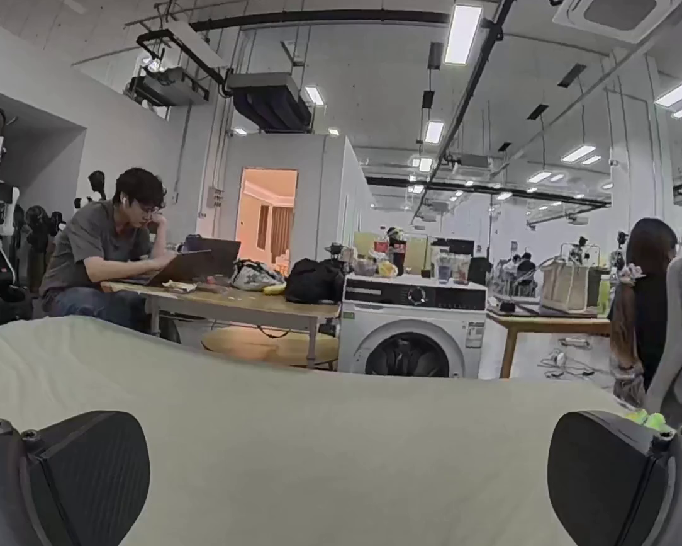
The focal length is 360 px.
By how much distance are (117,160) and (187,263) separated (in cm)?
464.8

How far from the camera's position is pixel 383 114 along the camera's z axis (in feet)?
26.367

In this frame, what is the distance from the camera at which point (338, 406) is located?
2.826ft

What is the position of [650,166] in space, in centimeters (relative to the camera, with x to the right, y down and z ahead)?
(565.2, -179.3, 468.2)

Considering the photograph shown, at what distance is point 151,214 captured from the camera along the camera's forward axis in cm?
146.5

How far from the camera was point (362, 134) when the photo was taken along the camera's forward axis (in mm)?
8254

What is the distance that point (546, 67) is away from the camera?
5.955 m

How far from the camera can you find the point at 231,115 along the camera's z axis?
21.000 feet

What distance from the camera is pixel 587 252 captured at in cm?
550.4

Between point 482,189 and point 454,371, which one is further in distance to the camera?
point 482,189

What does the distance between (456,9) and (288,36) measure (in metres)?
4.518

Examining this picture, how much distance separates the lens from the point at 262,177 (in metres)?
6.681

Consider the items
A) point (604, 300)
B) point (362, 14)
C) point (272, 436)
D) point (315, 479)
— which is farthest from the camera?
point (362, 14)

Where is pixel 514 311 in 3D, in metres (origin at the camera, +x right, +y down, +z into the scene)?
(0.738, 0.175, 1.414)

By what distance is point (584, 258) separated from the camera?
549.3 cm

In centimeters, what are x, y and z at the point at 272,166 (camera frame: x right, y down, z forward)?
(-131.7, -200.1, 649.5)

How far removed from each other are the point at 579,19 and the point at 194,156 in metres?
6.203

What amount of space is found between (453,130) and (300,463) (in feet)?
24.357

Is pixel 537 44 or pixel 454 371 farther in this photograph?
pixel 537 44

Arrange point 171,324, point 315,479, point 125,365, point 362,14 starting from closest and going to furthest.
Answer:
point 315,479 → point 125,365 → point 171,324 → point 362,14

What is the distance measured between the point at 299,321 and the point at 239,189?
5.724m

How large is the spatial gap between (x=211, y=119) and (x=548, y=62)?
6.932 m
